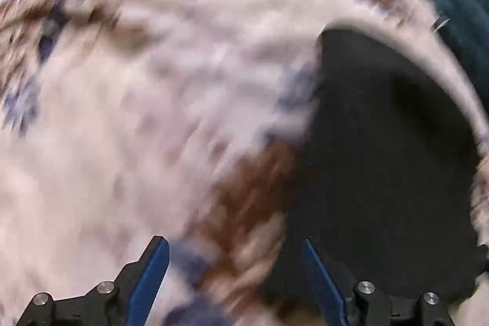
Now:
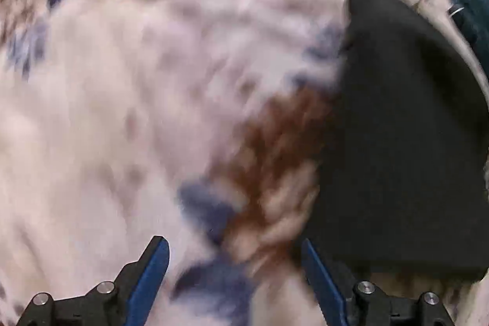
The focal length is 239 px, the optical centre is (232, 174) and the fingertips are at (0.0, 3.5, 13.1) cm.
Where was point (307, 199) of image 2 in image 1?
[275, 247]
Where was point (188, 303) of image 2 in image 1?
out of view
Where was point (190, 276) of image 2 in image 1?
[175, 315]
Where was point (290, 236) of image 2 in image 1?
[259, 281]
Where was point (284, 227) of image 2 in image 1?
[255, 273]
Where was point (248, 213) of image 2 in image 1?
[222, 264]
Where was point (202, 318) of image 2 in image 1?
out of view
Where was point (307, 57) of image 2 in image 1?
[278, 109]
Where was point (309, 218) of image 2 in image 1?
[277, 265]
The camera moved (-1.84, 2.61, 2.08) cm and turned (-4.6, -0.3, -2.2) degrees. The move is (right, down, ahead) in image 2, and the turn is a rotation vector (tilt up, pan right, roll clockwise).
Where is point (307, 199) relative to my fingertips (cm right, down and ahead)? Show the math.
Same point in image 1: (275, 247)
Lens distortion: small
With the camera's turn undone = (275, 247) rotated by (4.6, 0.3, 2.2) degrees = (273, 228)
Parallax in x = 273 - 307 = -34 px
Pixels from centre = 273 - 232 = 41 px
Depth = (focal length · move right - pixels from centre · move ahead) / parallax = (239 · (-1.84) - 41 · 2.08) / (-34) = (-439.76 - 85.28) / (-34) = -525.04 / (-34) = 15.4 cm
Right of the camera ≈ 5.0 cm
Down from the camera ≈ 1.7 cm
From the fingertips = (right, down, depth) - fingertips = (5.0, 1.7, 15.4) - (0.0, 3.5, 13.1) = (5.0, -1.8, 2.3) cm
Between the fingers? no
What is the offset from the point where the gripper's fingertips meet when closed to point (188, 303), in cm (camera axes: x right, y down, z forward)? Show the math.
Same point in image 1: out of view, so can't triangulate
Estimated depth ≈ 12.9 cm
Right of the camera ≈ -2.7 cm
Down from the camera ≈ 7.9 cm
From the fingertips = (right, down, depth) - fingertips = (-2.7, 7.9, 12.9) - (0.0, 3.5, 13.1) = (-2.7, 4.4, -0.2) cm
Between the fingers? no
